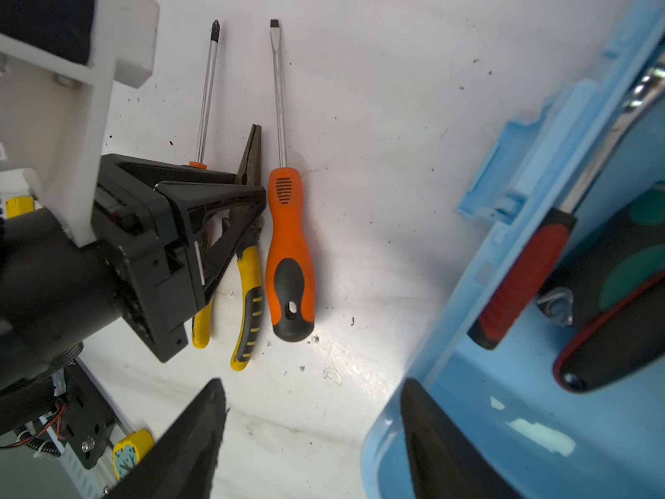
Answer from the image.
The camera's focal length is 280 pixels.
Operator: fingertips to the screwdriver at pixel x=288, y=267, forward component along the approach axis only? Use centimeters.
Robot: about 8.2 cm
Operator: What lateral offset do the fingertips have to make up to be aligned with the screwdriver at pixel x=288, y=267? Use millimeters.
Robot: 11 mm to the left
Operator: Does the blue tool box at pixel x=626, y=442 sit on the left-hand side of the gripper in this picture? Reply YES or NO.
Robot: NO
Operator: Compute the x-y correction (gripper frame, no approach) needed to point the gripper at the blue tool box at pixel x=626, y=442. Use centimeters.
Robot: 14.5 cm to the right; 4.7 cm down
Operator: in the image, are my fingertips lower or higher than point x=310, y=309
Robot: lower
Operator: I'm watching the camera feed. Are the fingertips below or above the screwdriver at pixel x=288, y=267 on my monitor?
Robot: below
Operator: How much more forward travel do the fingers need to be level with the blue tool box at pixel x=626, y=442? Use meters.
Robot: about 0.012 m
